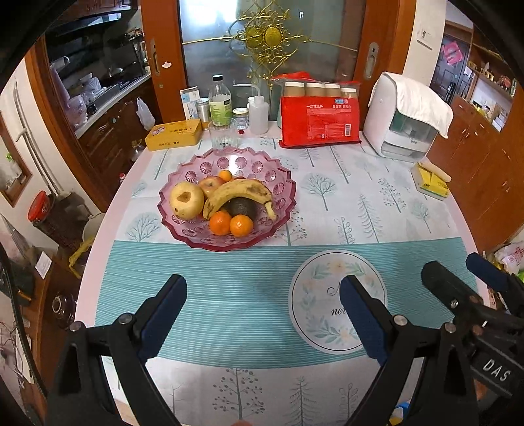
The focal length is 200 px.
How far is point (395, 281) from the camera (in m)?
0.34
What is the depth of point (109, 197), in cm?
112.2
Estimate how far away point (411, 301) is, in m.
0.32
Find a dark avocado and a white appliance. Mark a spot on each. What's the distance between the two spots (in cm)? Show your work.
Dark avocado: pixel (237, 206), depth ≈ 37.6 cm
White appliance: pixel (397, 136), depth ≈ 49.2 cm
Gap across the image ≈ 53.6 cm
Depth gap = 49.2 − 37.6 = 11.6 cm
Straight-line distance = √(gap across the image² + depth gap²) = √(53.6² + 11.6²) = 54.8 cm
